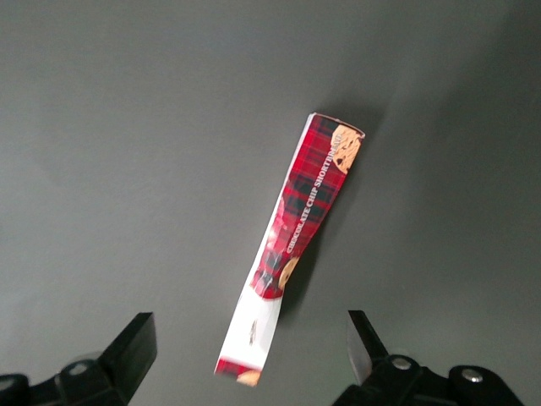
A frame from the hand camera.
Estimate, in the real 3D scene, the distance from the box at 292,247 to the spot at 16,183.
My estimate is 28.6 cm.
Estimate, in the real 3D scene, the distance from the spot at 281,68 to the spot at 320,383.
My estimate is 35.0 cm.
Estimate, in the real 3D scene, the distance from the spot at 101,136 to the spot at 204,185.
My estimate is 10.9 cm.
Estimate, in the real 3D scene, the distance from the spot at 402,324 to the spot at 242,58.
My estimate is 32.3 cm.
